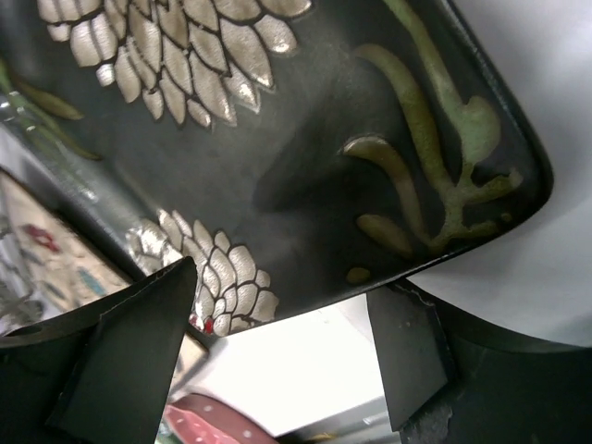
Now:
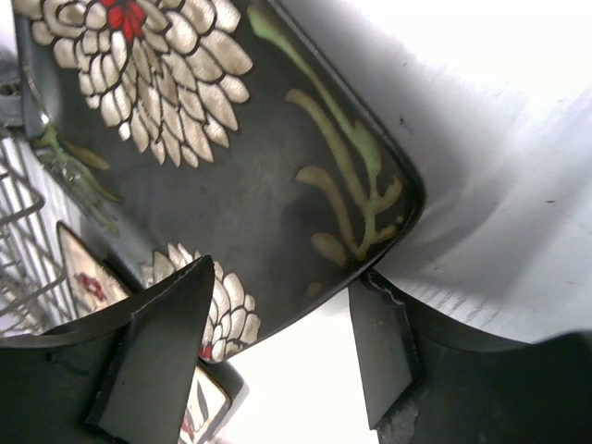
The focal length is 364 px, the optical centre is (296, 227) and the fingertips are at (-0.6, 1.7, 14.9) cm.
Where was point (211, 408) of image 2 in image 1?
[186, 361]
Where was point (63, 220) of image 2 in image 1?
[1, 163]
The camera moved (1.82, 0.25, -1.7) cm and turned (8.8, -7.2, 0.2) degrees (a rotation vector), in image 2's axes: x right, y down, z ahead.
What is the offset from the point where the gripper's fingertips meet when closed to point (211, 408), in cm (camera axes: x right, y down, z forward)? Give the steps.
Same point in image 1: (186, 361)
Lens distortion: small
Without the rotation = (186, 361) rotated by (-8.8, 7.2, -0.2) degrees = (229, 424)
Disparity in x = 229 - 211 = 18 px
Pixels from centre = 229 - 296 = -67 px
Depth = (focal length * move right - pixels from centre * move ahead) / disparity = (364 * 1.82 - (-67) * (-1.7)) / 18 = (662.48 - 113.9) / 18 = 548.58 / 18 = 30.5 cm
Right of the camera ≈ -7.2 cm
Down from the camera ≈ 15.4 cm
From the fingertips = (right, down, depth) - fingertips = (-7.2, 15.4, 30.5) - (-0.6, 1.7, 14.9) = (-6.6, 13.7, 15.6) cm
Would the fingertips close on that exact spot? no
